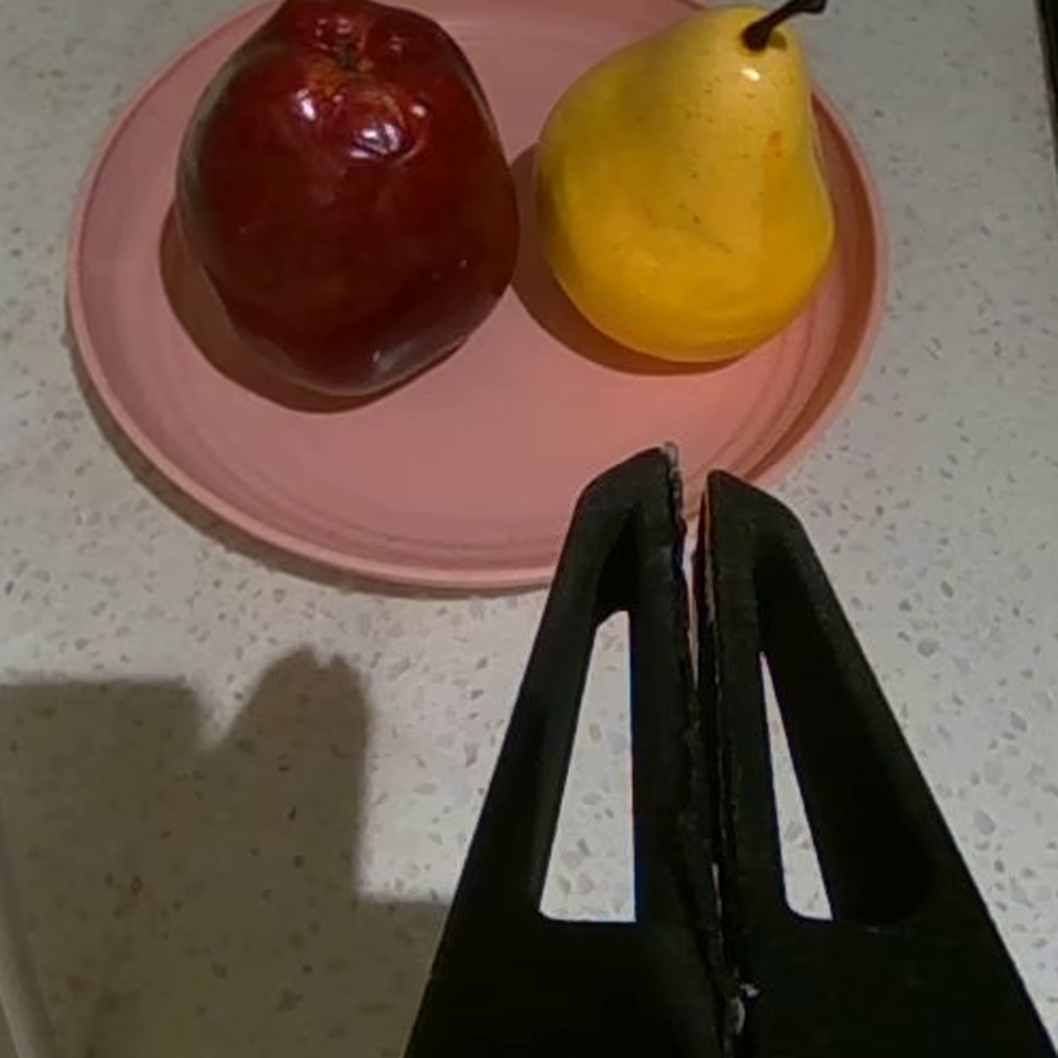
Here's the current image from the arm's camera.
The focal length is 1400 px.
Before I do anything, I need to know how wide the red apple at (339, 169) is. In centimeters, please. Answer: About 6.8 centimeters.
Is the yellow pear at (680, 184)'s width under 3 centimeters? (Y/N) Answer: N.
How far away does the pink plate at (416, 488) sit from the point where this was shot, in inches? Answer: The pink plate at (416, 488) sits about 12.8 inches away.
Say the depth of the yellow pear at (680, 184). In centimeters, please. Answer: 29.2 centimeters from the camera.
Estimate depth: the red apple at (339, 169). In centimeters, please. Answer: It's about 27.2 centimeters away.
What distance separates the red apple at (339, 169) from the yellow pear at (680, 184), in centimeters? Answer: Roughly 7.1 centimeters in a straight line.
